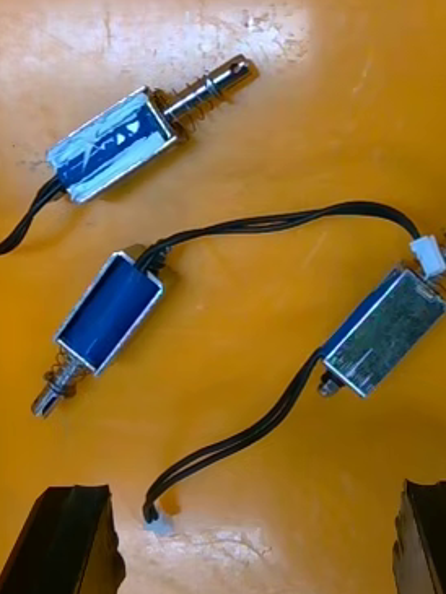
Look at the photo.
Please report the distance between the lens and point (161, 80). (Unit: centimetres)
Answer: about 16 cm
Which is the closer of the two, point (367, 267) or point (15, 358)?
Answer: point (367, 267)
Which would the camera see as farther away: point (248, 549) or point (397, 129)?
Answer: point (248, 549)
